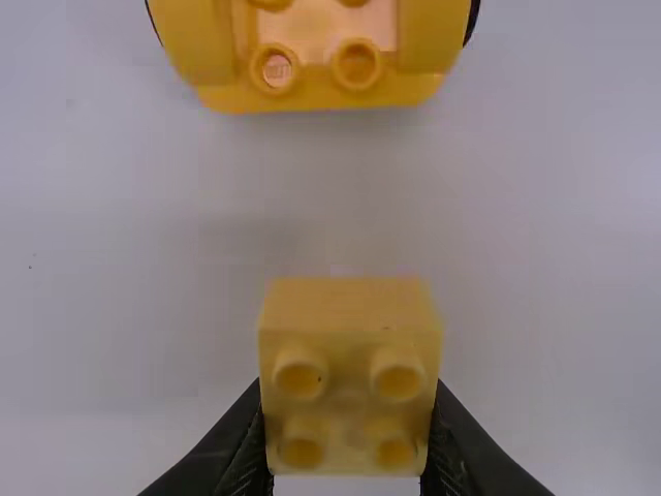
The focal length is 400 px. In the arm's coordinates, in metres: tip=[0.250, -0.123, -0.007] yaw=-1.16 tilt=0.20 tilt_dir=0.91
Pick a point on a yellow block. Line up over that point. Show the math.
Yellow block: pixel (349, 310)
Going straight down, the gripper lands at: (341, 398)
Error right in the picture ≈ 0.002 m
Error up in the picture ≈ 0.024 m
Picture right, in the arm's axes = (cos(yaw), sin(yaw)) = (cos(-1.16), sin(-1.16)) = (0.399, -0.917)
Picture up, in the arm's axes = (-sin(yaw), cos(yaw)) = (0.917, 0.399)
Move = error right × picture right + error up × picture up = 0.002 × (0.399, -0.917) + 0.024 × (0.917, 0.399) = (0.023, 0.008) m
Goal = tip + move = (0.250, -0.123) + (0.023, 0.008) = (0.273, -0.115) m
Distance to move = √(0.023² + 0.008²) = 0.024 m
Lined up already (within 0.02 m)? 0.024 ≥ 0.02, so no
